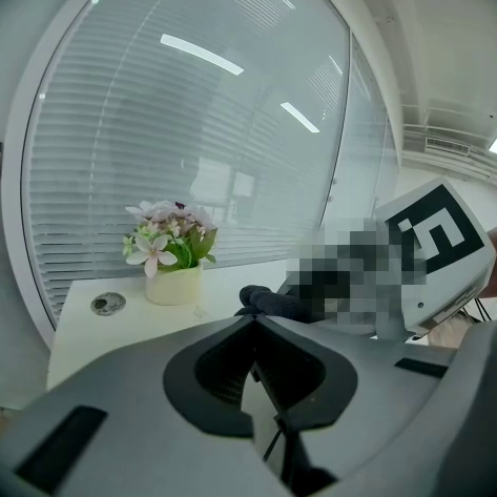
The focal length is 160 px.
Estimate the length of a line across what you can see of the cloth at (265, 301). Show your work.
Physical size ~ 7.2 cm
Endpoints: (240, 299), (307, 307)
Size in the image = sqrt((307 - 240)**2 + (307 - 299)**2) = 67 px
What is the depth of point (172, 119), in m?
0.291
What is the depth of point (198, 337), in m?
0.070
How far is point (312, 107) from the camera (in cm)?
52.2
